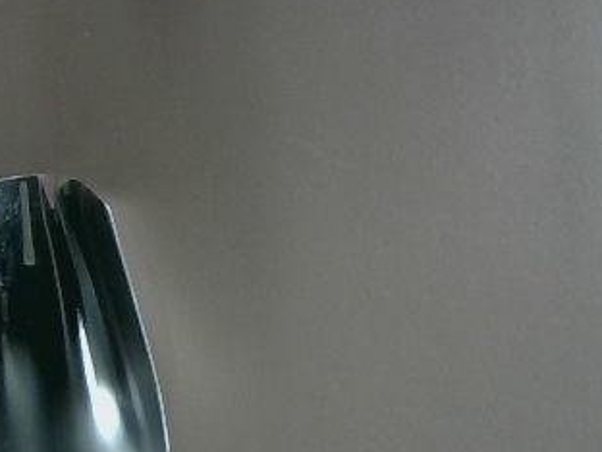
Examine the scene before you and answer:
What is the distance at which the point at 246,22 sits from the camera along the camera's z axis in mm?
333

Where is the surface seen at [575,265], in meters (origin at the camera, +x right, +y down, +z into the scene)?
(0.106, 0.015, 0.343)

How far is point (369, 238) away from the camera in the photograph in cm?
33.9

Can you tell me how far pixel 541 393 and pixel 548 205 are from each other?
7.2cm

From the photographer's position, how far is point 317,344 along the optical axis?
34.1 cm

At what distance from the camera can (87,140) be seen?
0.33 m

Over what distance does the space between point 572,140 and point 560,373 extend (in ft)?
0.30

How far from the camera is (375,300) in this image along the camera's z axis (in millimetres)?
341

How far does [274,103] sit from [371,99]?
3.7cm

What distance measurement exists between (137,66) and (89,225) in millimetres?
62

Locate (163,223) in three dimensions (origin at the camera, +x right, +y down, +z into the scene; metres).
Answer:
(-0.052, -0.001, 0.336)

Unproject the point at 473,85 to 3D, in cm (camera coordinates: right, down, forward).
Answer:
(6.6, -5.3, 33.7)

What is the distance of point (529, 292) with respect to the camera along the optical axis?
0.34 metres

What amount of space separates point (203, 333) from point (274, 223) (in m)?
0.05

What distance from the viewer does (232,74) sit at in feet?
1.09

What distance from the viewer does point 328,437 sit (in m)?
0.34

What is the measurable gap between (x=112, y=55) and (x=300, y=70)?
7.0 centimetres

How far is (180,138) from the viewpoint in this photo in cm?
33.5
